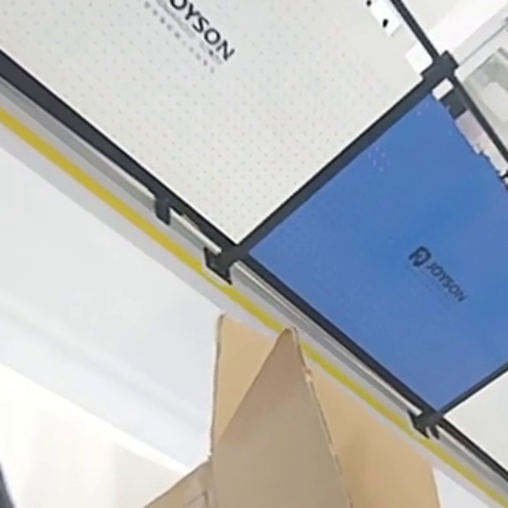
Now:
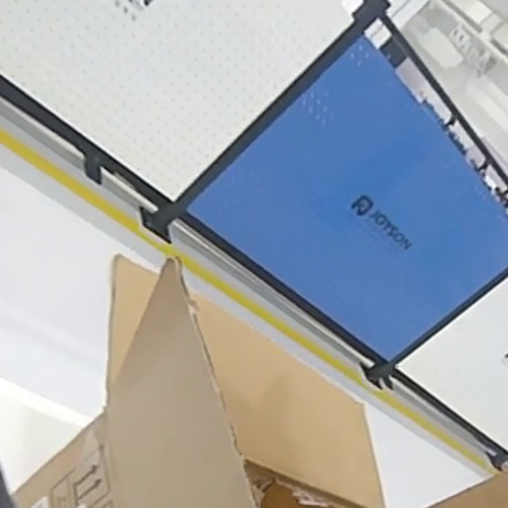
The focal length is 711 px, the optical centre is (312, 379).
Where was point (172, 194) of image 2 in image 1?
[236, 237]
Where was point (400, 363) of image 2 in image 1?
[448, 413]
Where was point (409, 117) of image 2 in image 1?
[467, 169]
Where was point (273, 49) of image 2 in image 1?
[342, 103]
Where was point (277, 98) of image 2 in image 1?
[343, 149]
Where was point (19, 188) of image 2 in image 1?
[93, 225]
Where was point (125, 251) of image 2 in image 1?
[187, 289]
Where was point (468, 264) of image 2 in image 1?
out of view
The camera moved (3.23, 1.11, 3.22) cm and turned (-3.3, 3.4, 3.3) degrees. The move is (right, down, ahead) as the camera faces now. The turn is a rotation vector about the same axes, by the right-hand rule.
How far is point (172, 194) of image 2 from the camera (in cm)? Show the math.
Match in image 1: (236, 237)
Lens distortion: small
Corrected for the turn = (236, 237) rotated by (3.3, -3.4, -3.3) degrees = (182, 198)
Shift in x = 182 - 172 = 10 px
Pixels from centre = 182 - 312 = -130 px
Depth = (focal length × move right - pixels from centre × move ahead) / shift = (711 × 3.23 - (-130) × 3.22) / 10 = (2296.53 - (-418.6)) / 10 = 2715.13 / 10 = 271.5 cm
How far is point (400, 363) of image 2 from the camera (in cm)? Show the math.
Match in image 1: (448, 413)
Lens distortion: small
Corrected for the turn = (448, 413) rotated by (3.3, -3.4, -3.3) degrees = (405, 365)
Shift in x = 405 - 400 = 5 px, too small to triangulate
Depth by eye ≈ 379.2 cm
